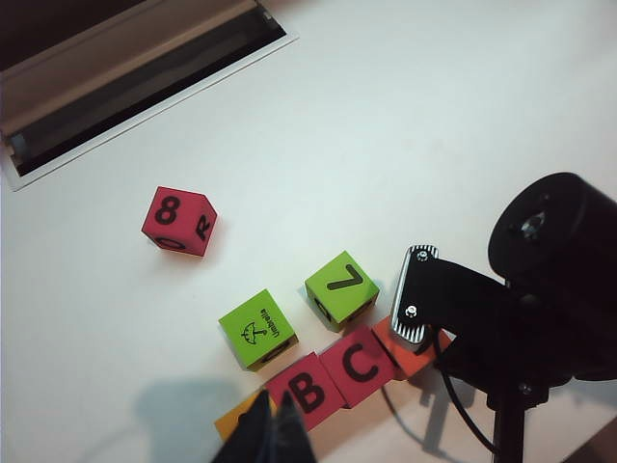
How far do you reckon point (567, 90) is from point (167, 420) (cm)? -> 57.4
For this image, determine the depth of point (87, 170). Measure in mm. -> 521
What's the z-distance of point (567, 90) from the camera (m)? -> 0.529
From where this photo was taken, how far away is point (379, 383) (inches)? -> 14.6
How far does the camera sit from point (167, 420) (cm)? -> 41.4
